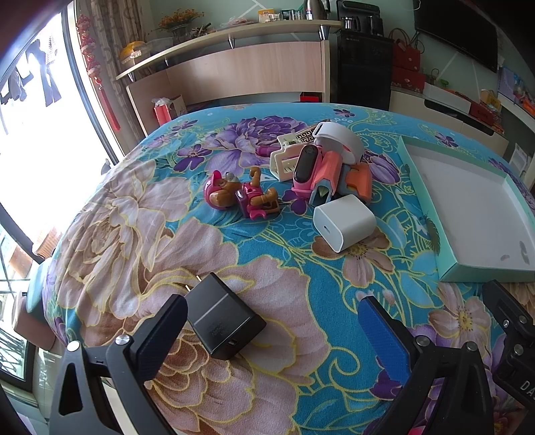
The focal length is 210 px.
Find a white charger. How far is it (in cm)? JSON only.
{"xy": [344, 223], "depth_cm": 16.0}
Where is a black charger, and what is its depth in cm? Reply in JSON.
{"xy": [224, 321], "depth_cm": 11.9}
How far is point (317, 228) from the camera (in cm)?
18.8
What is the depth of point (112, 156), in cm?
113.9
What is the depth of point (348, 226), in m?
0.158
